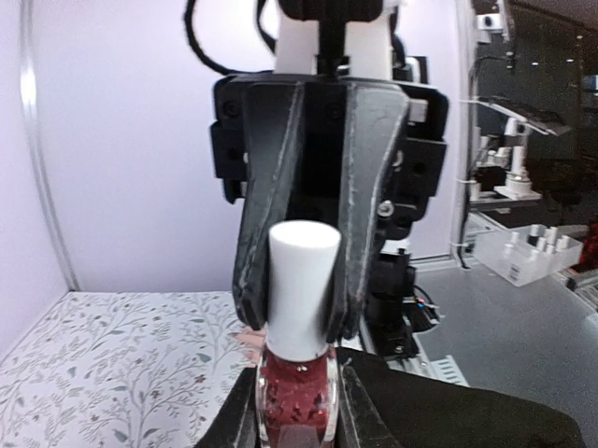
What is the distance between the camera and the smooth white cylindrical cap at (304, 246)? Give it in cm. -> 6.4 cm
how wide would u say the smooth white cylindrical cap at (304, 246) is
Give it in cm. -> 1.3 cm
